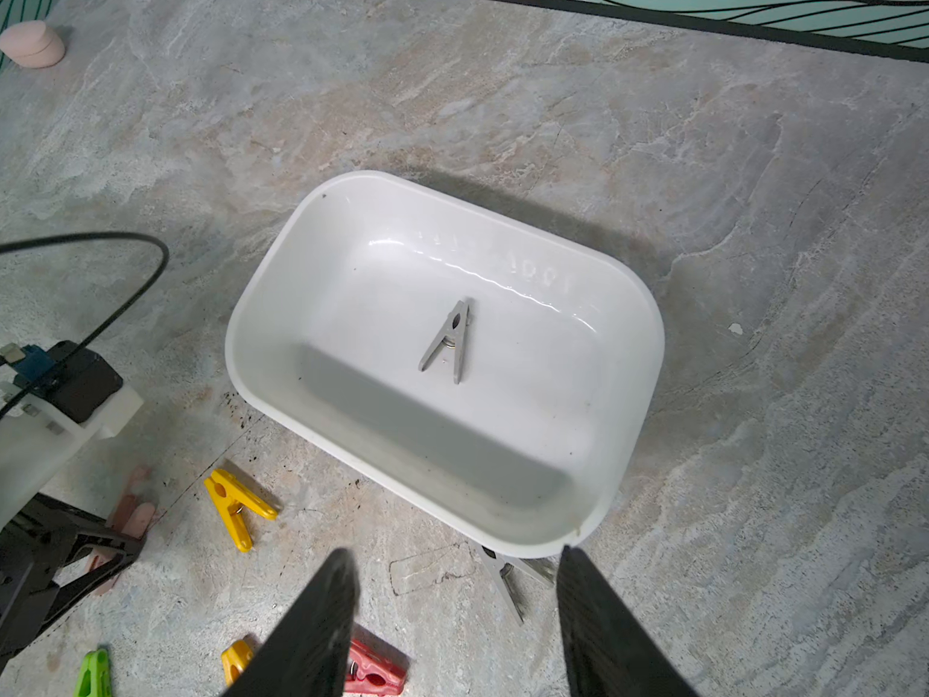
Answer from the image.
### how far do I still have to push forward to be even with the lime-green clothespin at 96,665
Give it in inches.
3 inches

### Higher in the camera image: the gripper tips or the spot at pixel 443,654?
the gripper tips

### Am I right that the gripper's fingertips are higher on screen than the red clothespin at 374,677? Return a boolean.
true

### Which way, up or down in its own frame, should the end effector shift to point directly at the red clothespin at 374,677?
down

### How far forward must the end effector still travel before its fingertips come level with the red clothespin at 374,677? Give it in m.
0.07 metres

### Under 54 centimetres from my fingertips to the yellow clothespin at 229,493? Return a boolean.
true

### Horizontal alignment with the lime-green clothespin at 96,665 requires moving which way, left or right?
left

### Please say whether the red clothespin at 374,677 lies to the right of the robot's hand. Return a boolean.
false

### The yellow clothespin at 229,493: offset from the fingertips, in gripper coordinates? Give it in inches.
left 6 inches, down 5 inches and forward 6 inches

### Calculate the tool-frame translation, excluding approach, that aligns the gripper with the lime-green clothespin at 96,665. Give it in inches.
left 9 inches and down 8 inches

